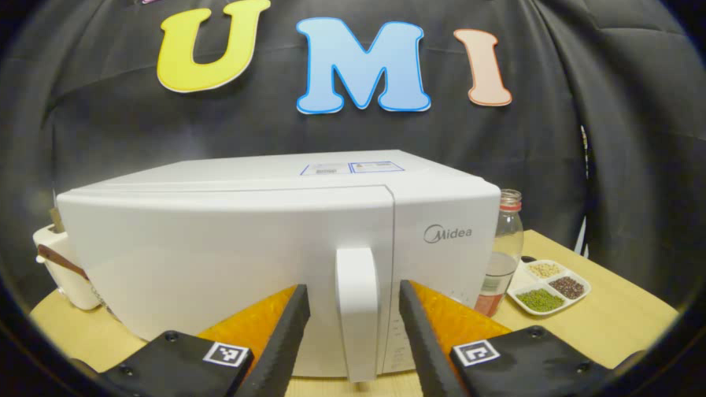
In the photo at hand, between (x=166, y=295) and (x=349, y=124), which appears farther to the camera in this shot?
(x=349, y=124)

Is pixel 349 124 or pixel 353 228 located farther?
pixel 349 124

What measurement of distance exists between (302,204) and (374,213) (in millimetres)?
43

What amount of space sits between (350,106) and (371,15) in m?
0.35

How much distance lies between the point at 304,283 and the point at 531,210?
86.1 centimetres

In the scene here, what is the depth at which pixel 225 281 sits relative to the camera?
0.524 feet

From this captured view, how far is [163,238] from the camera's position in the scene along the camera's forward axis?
0.15m

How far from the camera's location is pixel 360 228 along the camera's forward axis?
0.15 m

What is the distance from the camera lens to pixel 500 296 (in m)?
0.28

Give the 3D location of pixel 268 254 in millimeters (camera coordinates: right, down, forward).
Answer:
(-55, 42, 156)

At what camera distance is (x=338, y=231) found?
0.15 metres

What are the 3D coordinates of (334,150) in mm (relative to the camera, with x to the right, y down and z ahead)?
(-45, -133, 607)

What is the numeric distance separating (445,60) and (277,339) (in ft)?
2.65

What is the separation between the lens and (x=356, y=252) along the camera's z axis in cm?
15.3

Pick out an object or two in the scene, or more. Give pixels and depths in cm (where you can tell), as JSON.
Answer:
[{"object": "white toaster", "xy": [60, 271]}, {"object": "vertical door handle", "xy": [358, 310], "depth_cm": 13.7}, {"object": "white microwave oven", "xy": [227, 254], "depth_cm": 15.5}, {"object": "clear bottle", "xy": [504, 251]}, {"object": "wooden table", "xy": [629, 326]}]

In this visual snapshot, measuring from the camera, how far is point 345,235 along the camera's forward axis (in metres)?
0.15

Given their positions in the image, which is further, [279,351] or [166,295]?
[166,295]

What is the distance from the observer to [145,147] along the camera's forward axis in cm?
48.9
